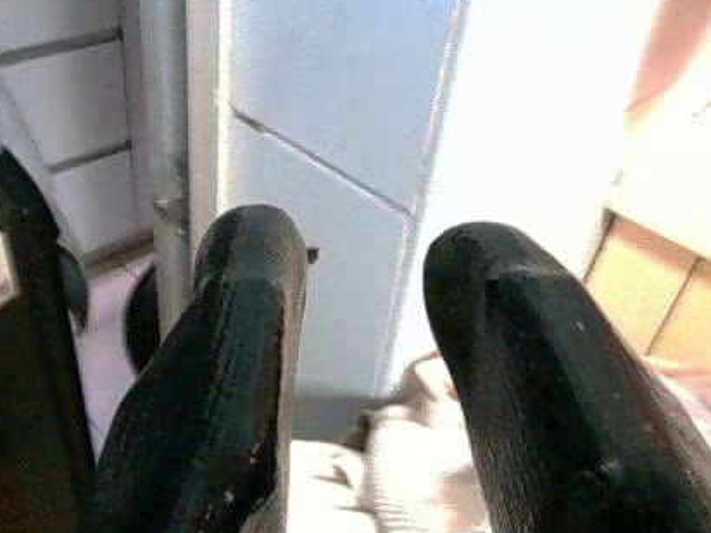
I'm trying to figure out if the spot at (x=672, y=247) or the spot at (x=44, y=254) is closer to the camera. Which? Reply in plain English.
The spot at (x=44, y=254) sits closer.

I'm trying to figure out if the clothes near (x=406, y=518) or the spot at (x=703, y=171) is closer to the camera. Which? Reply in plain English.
The clothes near (x=406, y=518) sits closer.

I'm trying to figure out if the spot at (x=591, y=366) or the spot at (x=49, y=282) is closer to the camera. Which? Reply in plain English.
The spot at (x=591, y=366) sits closer.

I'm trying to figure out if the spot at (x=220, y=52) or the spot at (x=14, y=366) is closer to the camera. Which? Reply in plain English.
The spot at (x=220, y=52) sits closer.

